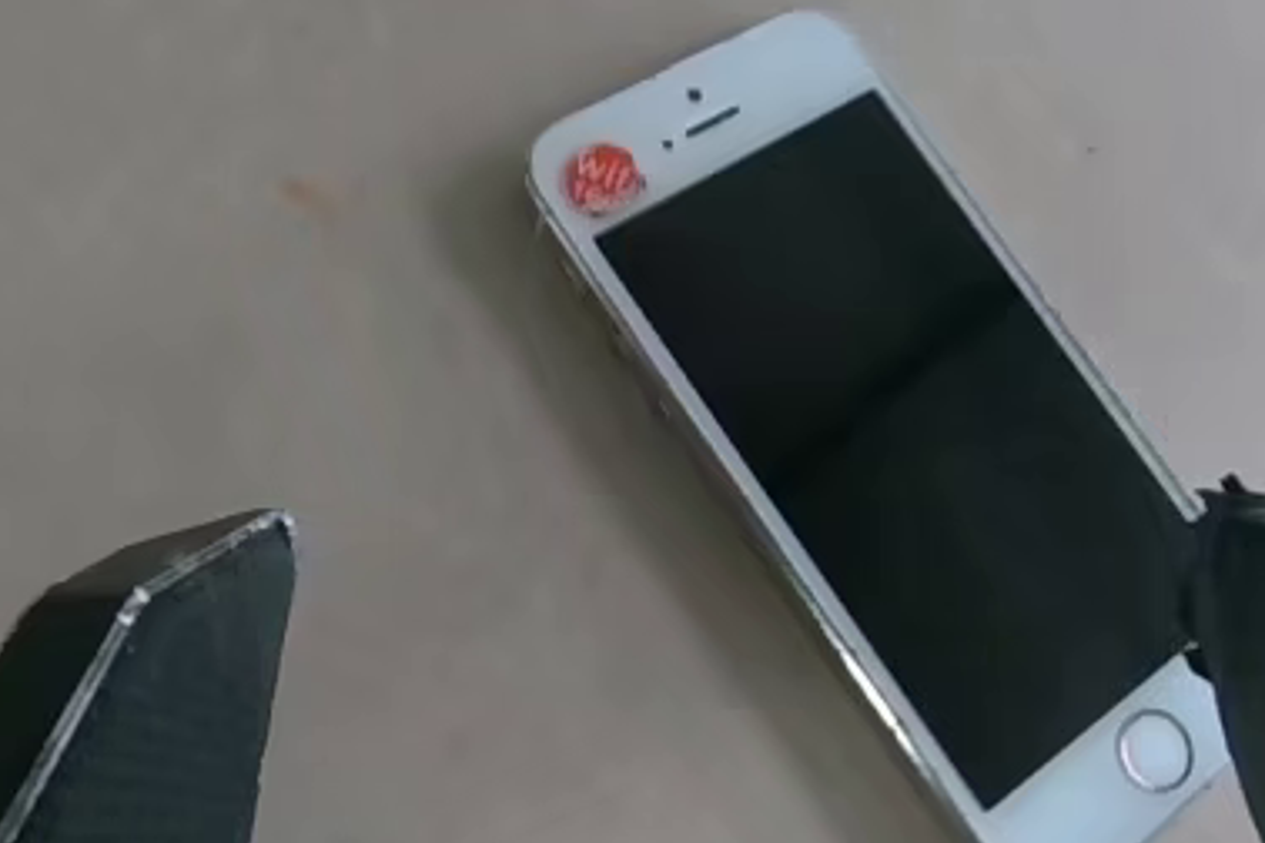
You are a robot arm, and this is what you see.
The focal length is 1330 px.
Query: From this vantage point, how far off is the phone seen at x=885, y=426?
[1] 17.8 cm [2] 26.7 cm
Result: [1] 17.8 cm
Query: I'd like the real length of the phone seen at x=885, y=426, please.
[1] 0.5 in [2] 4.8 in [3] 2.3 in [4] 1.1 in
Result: [2] 4.8 in
